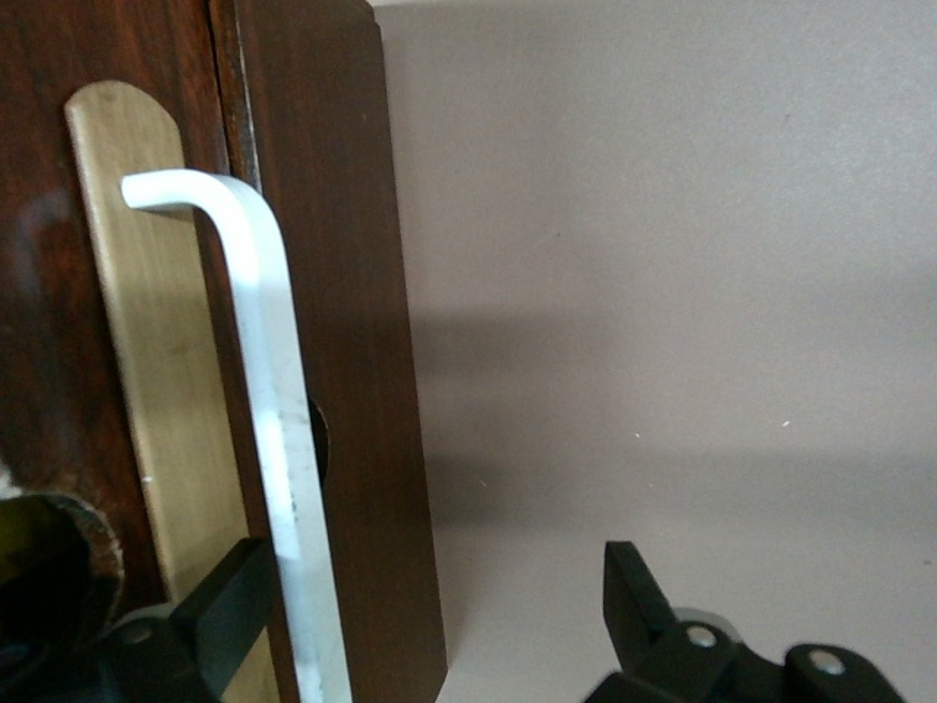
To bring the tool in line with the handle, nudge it left.
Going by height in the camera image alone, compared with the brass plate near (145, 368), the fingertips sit lower.
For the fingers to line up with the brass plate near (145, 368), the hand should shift 6 cm left.
